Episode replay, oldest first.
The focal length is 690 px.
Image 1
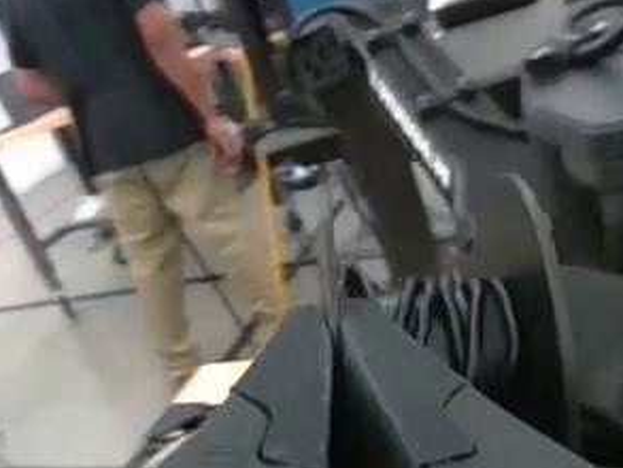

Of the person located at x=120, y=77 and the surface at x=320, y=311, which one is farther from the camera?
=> The person located at x=120, y=77.
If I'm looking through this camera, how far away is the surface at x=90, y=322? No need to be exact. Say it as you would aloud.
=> Ten feet.
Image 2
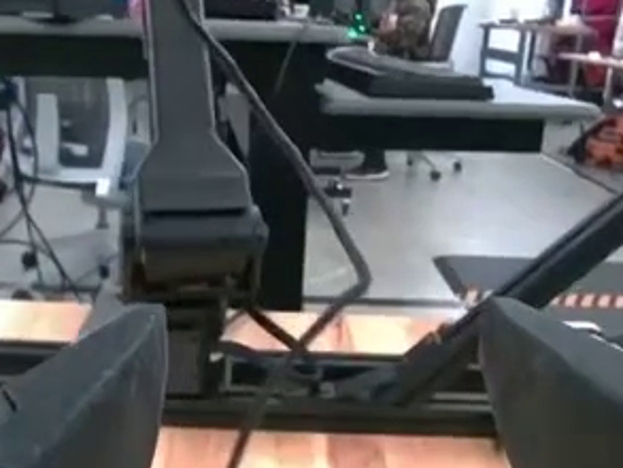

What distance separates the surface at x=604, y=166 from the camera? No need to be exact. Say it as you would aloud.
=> Sixteen feet.
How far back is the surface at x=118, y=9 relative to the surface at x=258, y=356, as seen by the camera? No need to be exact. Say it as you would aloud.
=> One foot.
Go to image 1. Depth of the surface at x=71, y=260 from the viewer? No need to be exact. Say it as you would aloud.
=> Thirteen feet.
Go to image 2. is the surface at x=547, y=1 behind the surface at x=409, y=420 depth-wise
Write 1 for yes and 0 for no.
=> 1
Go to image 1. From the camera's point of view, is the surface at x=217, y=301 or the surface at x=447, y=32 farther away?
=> The surface at x=217, y=301.
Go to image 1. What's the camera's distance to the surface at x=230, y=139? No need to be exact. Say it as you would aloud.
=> Six feet.
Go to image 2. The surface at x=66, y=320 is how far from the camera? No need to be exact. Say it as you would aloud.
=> Two feet.
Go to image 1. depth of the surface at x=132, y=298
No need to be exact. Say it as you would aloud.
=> Eleven feet.
